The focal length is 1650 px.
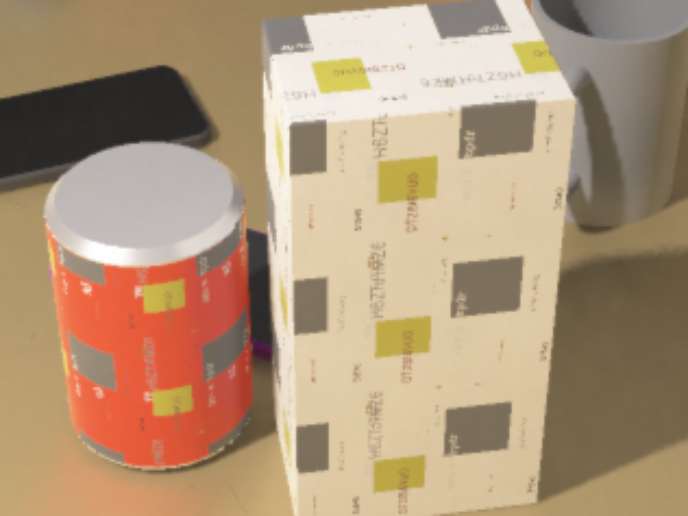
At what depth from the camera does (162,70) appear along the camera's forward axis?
0.86 m

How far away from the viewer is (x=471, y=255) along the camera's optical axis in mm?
555

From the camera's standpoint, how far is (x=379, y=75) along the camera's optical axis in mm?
531

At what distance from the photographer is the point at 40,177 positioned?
793 millimetres

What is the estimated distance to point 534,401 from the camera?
1.977 feet

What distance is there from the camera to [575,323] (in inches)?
28.29

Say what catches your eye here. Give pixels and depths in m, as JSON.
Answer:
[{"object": "box", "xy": [412, 255], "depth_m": 0.550}, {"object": "can", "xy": [153, 303], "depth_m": 0.592}, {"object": "phone", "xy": [42, 133], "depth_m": 0.816}]

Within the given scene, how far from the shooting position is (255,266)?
735 mm

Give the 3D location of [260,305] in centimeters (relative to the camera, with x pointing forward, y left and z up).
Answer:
(71.4, 3.6, -2.1)

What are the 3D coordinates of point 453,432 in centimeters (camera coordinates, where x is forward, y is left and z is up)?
(60.5, -4.0, -6.3)

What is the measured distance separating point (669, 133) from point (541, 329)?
8.13 inches

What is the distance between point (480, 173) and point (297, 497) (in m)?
0.15

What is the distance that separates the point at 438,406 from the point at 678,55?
223 millimetres

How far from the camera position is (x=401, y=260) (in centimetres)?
55.1
